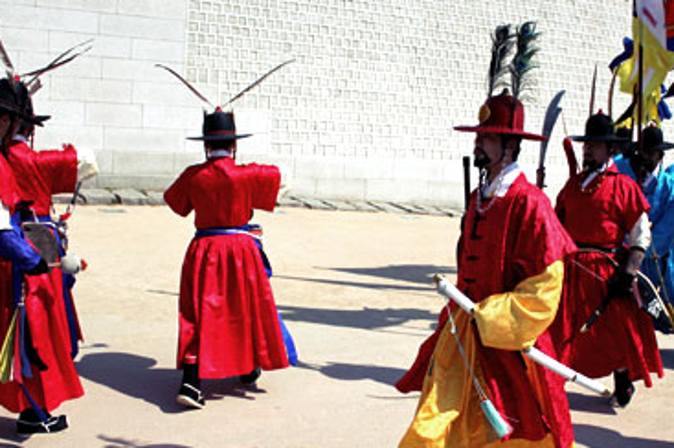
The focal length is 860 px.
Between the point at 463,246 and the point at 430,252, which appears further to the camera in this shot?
the point at 430,252

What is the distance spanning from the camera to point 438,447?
330 centimetres

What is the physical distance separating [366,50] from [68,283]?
11.3 m

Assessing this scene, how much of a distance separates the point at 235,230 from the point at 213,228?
130 millimetres

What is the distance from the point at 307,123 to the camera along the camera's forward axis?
597 inches

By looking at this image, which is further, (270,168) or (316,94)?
(316,94)

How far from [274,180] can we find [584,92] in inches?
566

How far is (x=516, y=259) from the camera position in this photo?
11.0ft

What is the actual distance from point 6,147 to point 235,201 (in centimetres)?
130

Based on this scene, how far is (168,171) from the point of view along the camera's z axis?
550 inches

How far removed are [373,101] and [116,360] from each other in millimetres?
10623

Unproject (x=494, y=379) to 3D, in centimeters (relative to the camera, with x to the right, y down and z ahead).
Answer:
(64, 62, 339)

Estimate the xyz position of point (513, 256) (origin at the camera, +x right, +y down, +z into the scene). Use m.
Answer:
(0.70, 0.13, 3.37)

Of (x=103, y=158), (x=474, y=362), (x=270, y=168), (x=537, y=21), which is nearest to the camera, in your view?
(x=474, y=362)

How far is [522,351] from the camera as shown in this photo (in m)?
3.23

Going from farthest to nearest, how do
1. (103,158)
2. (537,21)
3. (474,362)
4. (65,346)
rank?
1. (537,21)
2. (103,158)
3. (65,346)
4. (474,362)

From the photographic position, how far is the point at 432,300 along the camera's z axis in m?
8.26

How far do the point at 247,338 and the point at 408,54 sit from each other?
11694 mm

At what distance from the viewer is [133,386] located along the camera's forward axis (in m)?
5.28

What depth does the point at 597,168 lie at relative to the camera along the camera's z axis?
5233 mm

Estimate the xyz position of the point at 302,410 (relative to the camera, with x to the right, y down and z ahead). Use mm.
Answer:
(-200, 1078, 4939)

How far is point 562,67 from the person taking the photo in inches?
700
